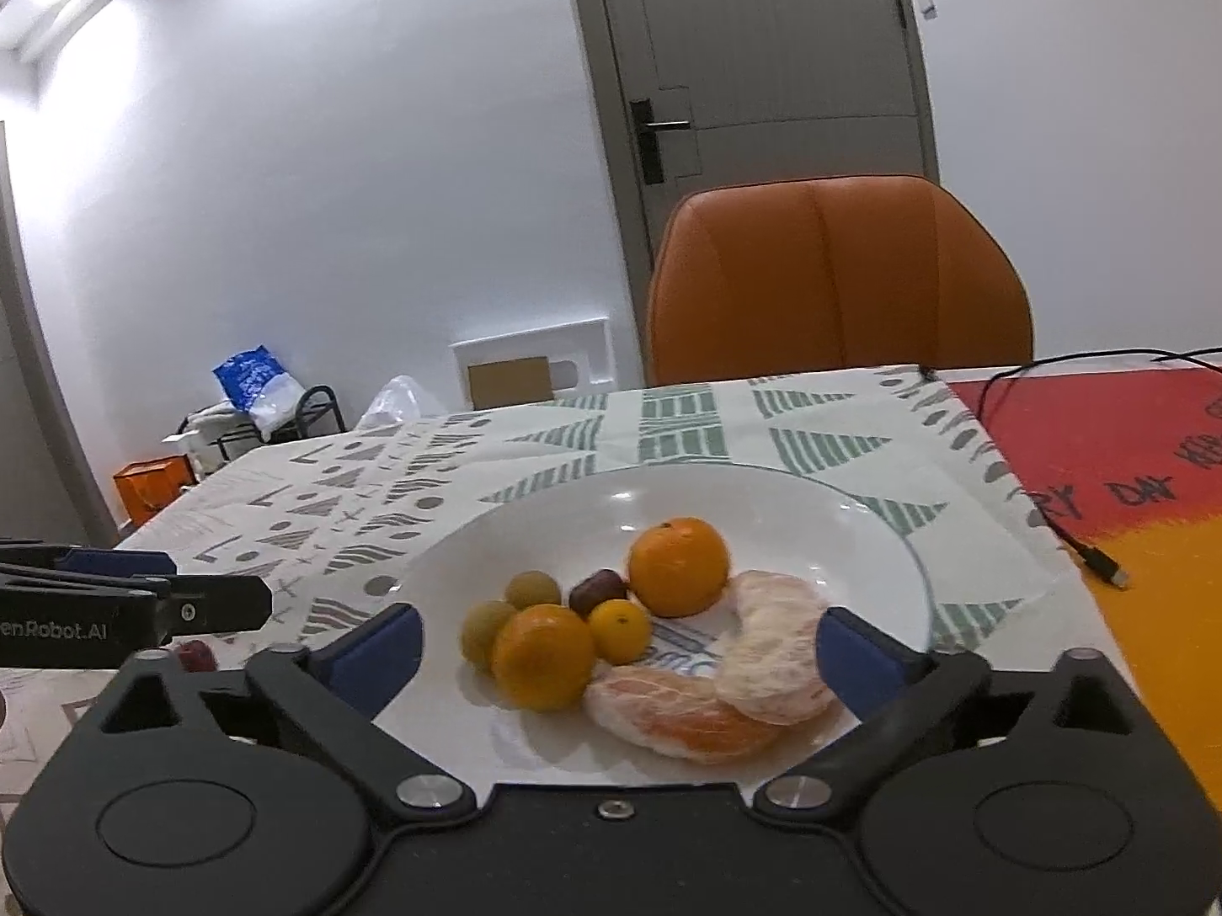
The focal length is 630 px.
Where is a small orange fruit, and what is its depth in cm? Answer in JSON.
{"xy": [680, 559], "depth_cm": 24.2}
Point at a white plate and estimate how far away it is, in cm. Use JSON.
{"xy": [777, 521], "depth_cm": 26.4}
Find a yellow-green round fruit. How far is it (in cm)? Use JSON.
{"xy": [488, 616], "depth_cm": 23.8}
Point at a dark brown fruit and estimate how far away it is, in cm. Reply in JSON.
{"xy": [605, 586], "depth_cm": 24.8}
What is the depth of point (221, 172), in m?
1.625
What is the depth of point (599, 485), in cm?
30.3
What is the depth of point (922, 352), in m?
0.704
